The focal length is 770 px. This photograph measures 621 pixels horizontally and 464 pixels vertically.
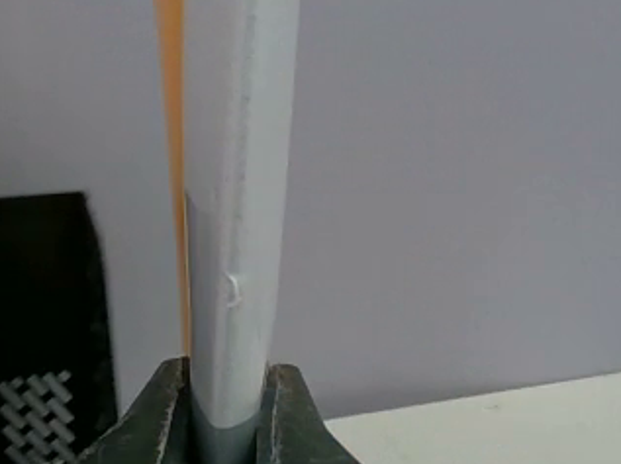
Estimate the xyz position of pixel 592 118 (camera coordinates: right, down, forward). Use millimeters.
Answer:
(245, -98, 695)

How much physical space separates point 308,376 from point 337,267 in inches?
4.51

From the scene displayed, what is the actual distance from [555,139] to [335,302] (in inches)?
9.34

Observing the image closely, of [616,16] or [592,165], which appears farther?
[592,165]

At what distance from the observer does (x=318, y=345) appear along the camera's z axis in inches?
27.23

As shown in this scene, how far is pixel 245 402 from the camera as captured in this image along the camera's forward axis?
0.359ft

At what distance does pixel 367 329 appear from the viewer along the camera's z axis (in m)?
0.704

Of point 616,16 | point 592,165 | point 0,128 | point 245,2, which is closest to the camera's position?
point 245,2

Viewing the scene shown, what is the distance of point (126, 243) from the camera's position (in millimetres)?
579

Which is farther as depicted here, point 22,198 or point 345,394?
point 345,394

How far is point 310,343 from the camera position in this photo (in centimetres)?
68.7

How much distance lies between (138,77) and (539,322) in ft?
1.551

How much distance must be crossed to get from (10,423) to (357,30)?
380mm

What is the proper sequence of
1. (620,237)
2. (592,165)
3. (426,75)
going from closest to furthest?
(426,75) < (592,165) < (620,237)

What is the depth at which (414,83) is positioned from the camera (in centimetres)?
61.5

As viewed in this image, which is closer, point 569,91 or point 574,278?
point 569,91

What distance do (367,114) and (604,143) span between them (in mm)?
243

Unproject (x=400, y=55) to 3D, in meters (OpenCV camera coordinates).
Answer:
(0.067, -0.132, 0.600)

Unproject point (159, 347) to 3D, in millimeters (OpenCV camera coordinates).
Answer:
(-126, 96, 630)

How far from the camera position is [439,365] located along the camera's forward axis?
0.759 m

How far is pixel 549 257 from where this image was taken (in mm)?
748

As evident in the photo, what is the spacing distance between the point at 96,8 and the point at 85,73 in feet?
0.139

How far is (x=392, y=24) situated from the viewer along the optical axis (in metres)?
0.587
